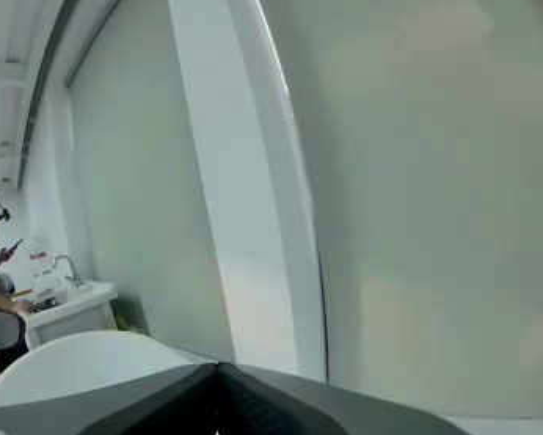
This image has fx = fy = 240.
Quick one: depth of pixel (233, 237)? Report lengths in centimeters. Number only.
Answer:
58
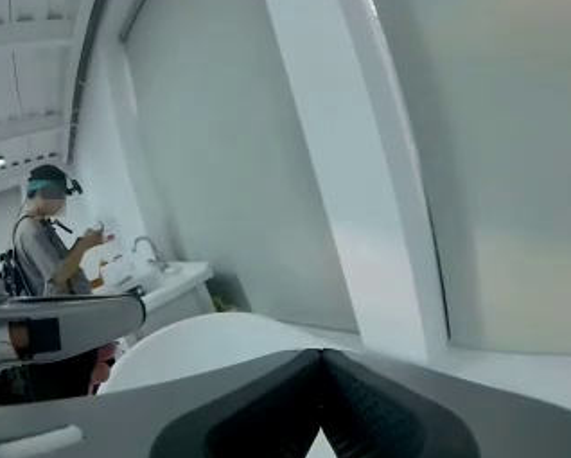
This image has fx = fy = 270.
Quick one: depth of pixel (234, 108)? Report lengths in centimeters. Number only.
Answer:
107
